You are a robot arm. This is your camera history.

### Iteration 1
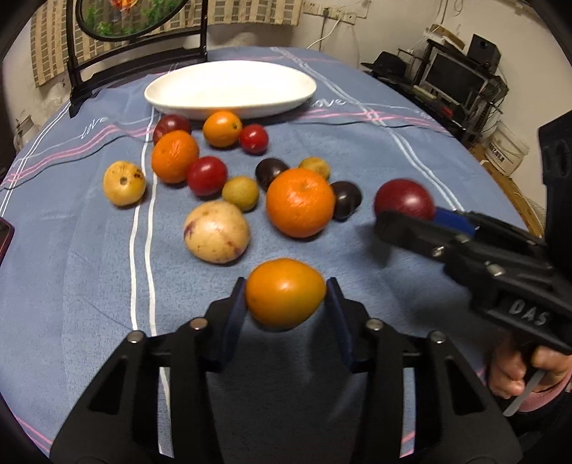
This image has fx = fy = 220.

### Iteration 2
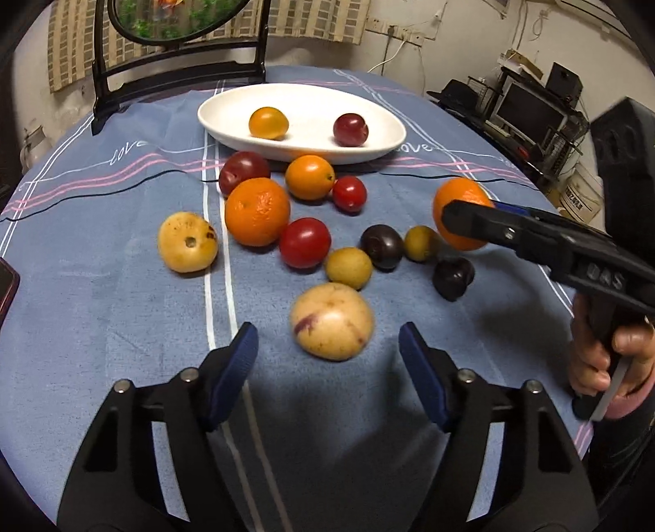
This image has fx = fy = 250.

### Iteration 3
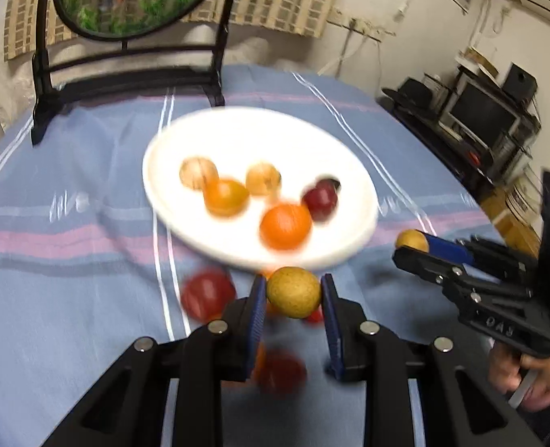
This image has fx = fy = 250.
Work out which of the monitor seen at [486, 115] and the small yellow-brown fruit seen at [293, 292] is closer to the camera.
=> The small yellow-brown fruit.
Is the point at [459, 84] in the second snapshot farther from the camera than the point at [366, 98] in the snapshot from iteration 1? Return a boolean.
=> True
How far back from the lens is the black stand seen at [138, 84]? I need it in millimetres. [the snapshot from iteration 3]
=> About 335 millimetres.
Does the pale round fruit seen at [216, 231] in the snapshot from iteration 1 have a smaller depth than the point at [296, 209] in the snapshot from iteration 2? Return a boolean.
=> True
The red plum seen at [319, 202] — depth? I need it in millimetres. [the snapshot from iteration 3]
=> About 228 millimetres.
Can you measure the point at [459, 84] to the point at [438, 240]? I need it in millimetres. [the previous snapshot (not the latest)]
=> About 1295 millimetres.
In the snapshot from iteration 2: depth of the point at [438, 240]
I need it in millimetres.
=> About 171 millimetres.
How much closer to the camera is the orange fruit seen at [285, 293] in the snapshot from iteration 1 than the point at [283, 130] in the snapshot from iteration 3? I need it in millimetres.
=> 242 millimetres.
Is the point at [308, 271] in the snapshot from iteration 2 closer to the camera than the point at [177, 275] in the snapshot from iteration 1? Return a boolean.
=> False
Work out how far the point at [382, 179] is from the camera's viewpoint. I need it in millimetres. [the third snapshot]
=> About 335 millimetres.
